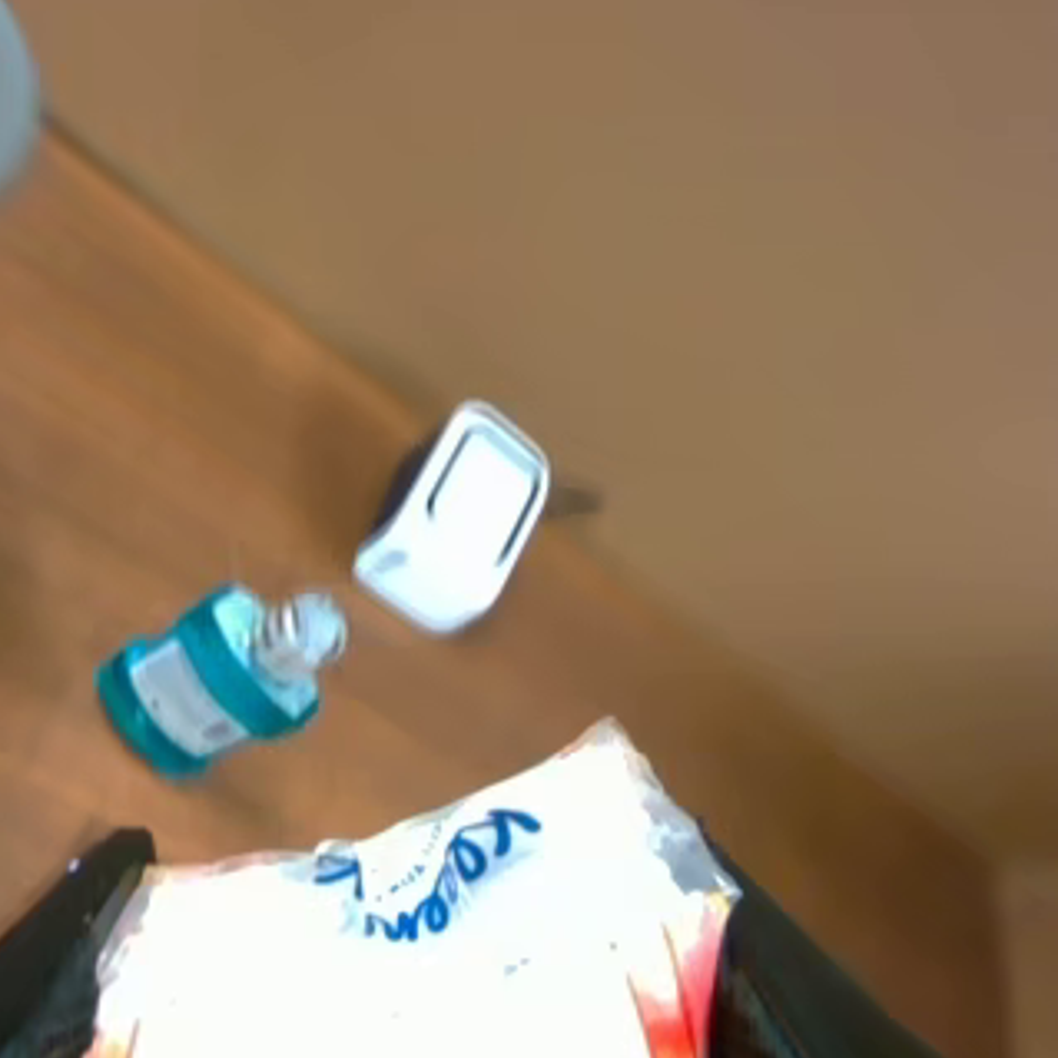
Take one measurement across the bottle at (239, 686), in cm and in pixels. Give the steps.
True size ~ 7.1 cm
Opposite edges: (193, 612), (272, 739)
Size in pixels = sqrt((272 - 193)**2 + (739 - 612)**2) = 150 px
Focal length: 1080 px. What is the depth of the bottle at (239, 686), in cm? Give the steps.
Distance = focal length * true size / size in pixels = 1080 * 7.1 / 150 = 51.1 cm
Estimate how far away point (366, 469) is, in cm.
75.8
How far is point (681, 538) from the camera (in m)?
0.859
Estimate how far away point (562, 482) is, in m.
0.846
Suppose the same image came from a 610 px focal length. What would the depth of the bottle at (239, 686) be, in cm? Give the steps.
Distance = focal length * true size / size in pixels = 610 * 7.1 / 150 = 28.9 cm
